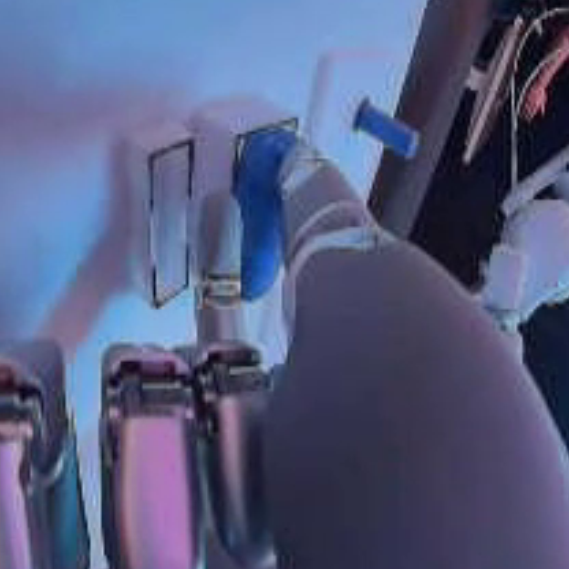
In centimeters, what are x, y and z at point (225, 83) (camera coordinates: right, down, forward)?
(-2.3, -6.4, 13.9)

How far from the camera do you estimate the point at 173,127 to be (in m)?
0.122

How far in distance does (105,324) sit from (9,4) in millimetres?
100

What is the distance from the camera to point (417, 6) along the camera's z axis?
26.0cm

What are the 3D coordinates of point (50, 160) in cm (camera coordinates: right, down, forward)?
(-6.8, -2.9, 9.3)

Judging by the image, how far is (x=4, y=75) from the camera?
7.1cm

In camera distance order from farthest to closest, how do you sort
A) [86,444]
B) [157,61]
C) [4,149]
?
[86,444] → [157,61] → [4,149]

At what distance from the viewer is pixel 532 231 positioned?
1.085 feet

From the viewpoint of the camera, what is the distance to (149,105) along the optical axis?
0.114 meters

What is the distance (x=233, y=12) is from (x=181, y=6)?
25mm

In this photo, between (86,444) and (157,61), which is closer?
(157,61)

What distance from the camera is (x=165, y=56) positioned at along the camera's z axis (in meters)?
0.110

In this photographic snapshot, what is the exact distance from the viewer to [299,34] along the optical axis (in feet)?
0.525

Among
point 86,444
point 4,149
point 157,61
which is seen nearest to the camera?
point 4,149

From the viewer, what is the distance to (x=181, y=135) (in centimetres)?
11.9

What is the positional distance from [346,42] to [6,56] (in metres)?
0.176

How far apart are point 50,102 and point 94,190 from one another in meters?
0.029

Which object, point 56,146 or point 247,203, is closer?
point 56,146

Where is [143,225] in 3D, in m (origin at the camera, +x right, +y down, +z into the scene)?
(-0.049, -0.017, 0.123)

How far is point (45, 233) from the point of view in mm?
100

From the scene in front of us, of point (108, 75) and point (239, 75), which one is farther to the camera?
point (239, 75)

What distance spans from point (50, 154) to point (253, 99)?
8.8 cm

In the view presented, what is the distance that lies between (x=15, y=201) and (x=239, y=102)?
92 millimetres
